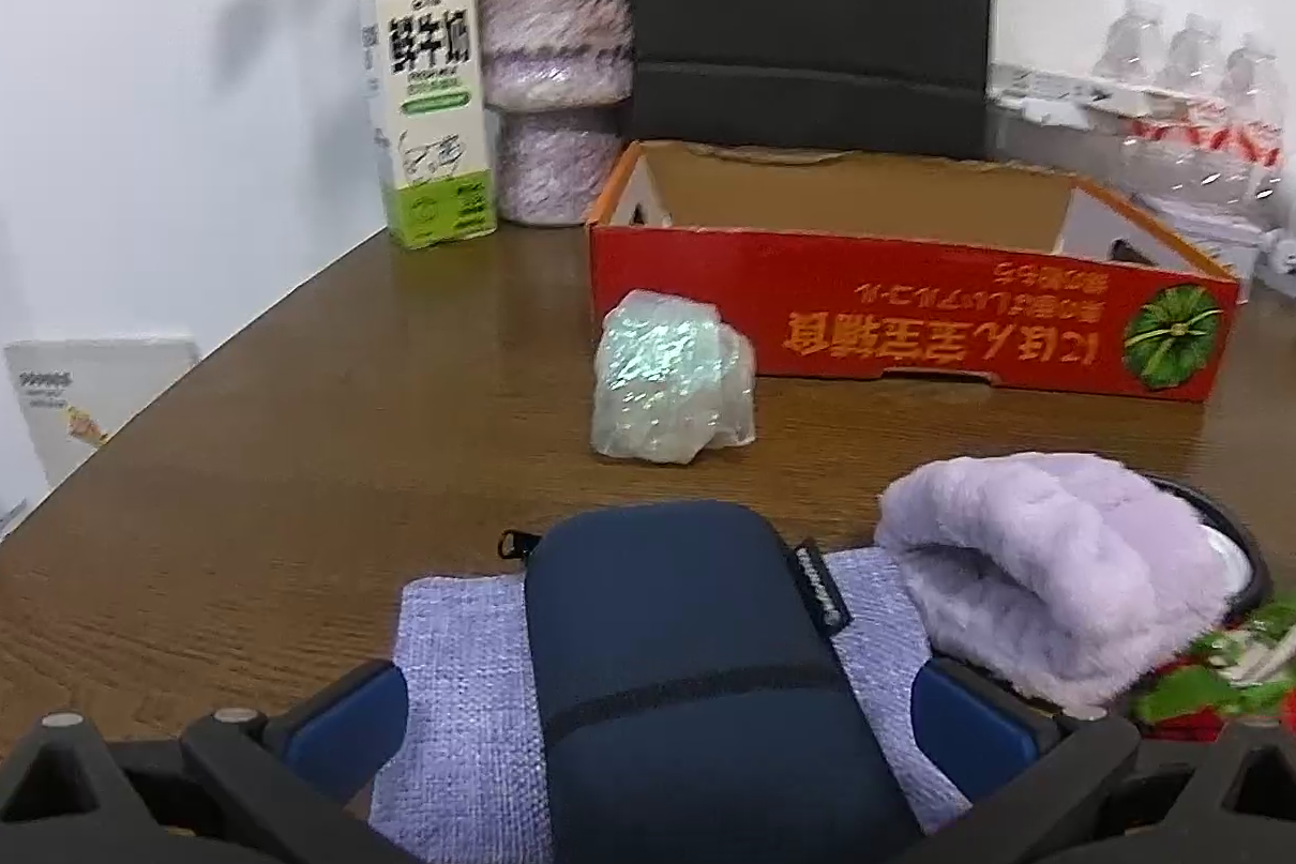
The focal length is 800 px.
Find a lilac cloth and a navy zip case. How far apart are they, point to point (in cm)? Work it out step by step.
Lilac cloth: pixel (468, 721), depth ≈ 17.9 cm
Navy zip case: pixel (689, 678), depth ≈ 16.2 cm
Gap in the image plane ≈ 5.4 cm
Depth gap = 17.9 - 16.2 = 1.7 cm
Total distance = sqrt(gap in the image plane^2 + depth gap^2) = sqrt(5.4^2 + 1.7^2) = 5.7 cm
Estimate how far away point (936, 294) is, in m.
0.331
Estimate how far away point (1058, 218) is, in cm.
51.5
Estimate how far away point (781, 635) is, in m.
0.173
